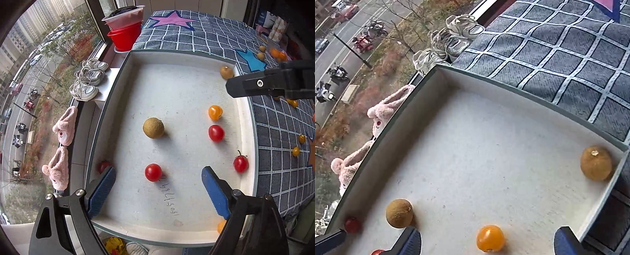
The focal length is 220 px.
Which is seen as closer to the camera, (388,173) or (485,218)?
(485,218)

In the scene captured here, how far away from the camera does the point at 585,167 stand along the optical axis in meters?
0.142

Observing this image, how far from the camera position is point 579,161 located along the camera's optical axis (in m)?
0.162

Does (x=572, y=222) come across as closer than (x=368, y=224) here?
Yes

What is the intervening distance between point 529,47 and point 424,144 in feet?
0.553

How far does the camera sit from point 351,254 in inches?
7.90

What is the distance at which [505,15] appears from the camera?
30.0cm

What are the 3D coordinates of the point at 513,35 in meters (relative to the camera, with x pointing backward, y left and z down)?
(-0.262, -0.050, -0.122)

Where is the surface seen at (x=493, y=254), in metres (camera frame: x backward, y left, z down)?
(-0.151, -0.016, 0.100)

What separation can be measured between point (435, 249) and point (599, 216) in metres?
0.143

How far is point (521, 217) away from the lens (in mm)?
158

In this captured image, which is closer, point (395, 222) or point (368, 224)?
point (395, 222)

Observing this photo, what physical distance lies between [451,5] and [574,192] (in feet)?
5.230

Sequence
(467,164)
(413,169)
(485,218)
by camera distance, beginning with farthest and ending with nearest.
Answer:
(413,169), (467,164), (485,218)

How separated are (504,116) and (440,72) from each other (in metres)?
0.091

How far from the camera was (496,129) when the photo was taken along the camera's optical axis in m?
0.206

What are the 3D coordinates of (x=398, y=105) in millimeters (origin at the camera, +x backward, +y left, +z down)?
(-791, 276, -93)

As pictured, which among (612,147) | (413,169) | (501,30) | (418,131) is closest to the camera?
(612,147)

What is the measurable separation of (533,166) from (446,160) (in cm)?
8.4

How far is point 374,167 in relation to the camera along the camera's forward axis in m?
0.223

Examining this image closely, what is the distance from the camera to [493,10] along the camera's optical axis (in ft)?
3.443

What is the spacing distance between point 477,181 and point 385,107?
67.5cm

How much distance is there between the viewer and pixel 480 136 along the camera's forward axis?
20.8 centimetres
